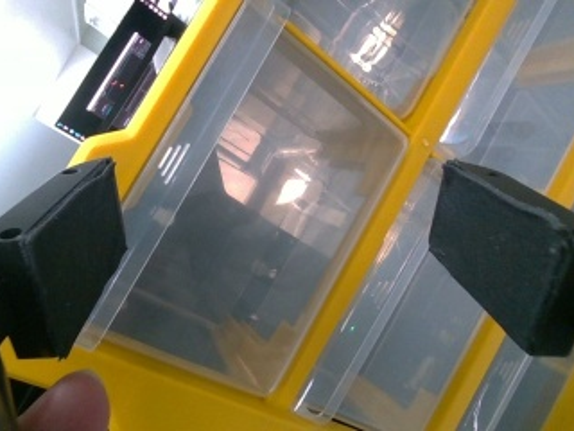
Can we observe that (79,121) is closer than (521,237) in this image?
No

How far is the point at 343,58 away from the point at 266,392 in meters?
0.127

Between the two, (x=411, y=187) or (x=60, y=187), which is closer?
(x=60, y=187)

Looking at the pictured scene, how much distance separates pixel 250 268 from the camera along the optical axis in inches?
5.35

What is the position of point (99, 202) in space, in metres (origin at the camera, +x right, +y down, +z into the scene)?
(-0.041, -0.003, 0.082)

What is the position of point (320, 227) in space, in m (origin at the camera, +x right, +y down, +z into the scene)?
(0.012, 0.004, 0.147)

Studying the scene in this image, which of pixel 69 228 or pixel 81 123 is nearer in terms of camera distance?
pixel 69 228

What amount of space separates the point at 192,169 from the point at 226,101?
22mm

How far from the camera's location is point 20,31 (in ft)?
7.877

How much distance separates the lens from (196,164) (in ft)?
0.362

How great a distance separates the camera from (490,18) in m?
0.168

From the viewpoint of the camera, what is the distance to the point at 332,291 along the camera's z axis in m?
0.153

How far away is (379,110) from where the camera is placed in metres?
0.153

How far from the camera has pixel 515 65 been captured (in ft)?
0.559

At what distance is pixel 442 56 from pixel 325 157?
7.1 centimetres

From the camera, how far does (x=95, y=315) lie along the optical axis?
89 millimetres

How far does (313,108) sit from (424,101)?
53 mm

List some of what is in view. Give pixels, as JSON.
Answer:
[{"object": "clear drawer", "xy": [252, 216]}]
